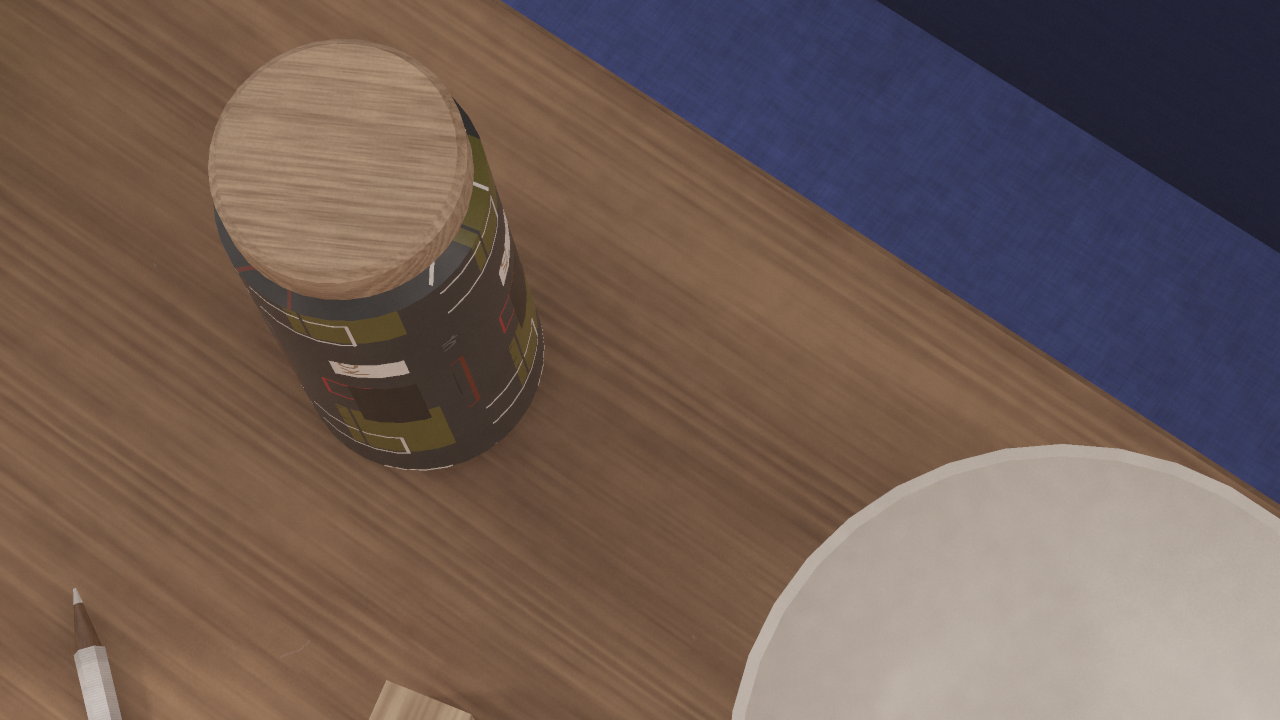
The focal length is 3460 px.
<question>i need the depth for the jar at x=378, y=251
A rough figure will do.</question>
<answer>74 cm</answer>
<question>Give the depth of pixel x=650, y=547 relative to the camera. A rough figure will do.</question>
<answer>86 cm</answer>
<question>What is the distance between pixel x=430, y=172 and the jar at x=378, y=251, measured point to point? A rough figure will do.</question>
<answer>2 cm</answer>
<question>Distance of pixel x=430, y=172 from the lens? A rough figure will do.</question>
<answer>74 cm</answer>
